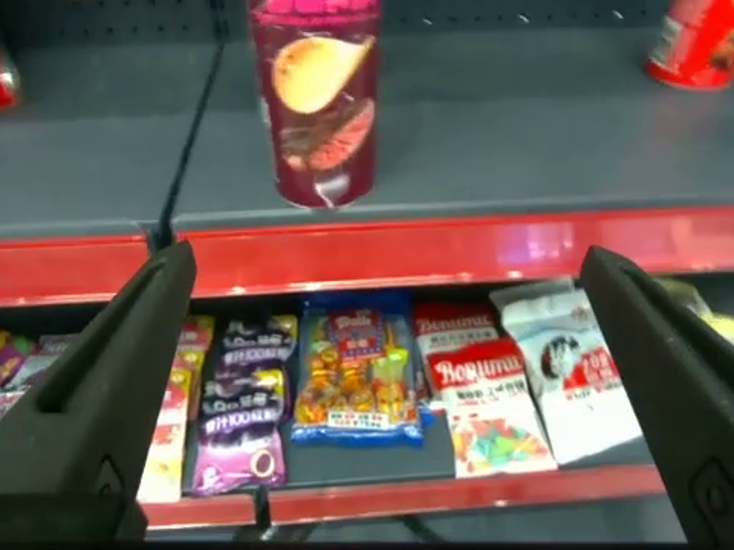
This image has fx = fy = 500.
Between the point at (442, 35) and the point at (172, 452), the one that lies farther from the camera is the point at (172, 452).
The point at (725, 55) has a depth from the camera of forty centimetres.
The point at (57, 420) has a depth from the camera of seven centimetres.
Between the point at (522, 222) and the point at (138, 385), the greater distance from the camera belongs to the point at (522, 222).
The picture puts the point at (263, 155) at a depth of thirty-five centimetres.
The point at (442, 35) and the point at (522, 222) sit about thirty centimetres from each other.
